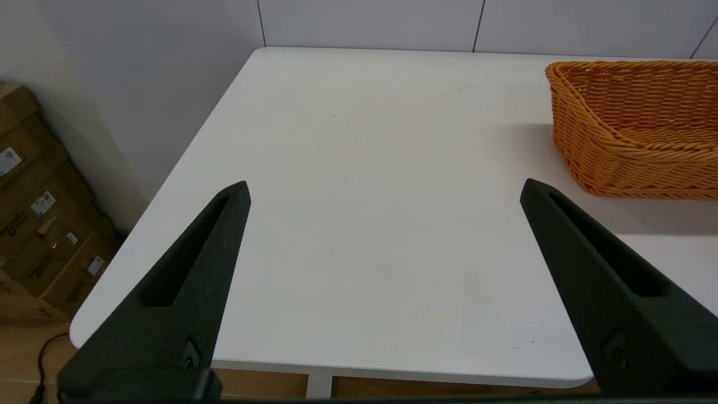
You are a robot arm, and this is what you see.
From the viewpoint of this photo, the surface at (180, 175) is 418 mm away.
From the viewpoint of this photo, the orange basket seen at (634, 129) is 498 mm away.
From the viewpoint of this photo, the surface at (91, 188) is 1016 mm away.
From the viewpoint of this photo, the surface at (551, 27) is 654 mm away.
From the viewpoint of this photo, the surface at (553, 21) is 646 mm away.
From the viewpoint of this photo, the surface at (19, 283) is 840 mm away.
